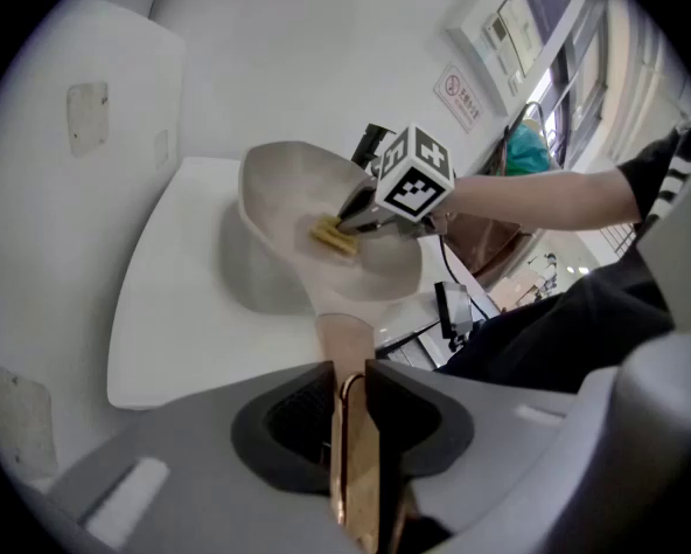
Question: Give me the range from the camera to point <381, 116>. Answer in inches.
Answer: 14.0

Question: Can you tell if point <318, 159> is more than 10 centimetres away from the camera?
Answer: yep

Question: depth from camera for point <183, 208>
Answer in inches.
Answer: 7.1

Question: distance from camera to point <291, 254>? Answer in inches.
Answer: 9.9

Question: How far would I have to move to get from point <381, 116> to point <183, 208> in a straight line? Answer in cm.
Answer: 47.7

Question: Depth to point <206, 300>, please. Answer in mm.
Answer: 134

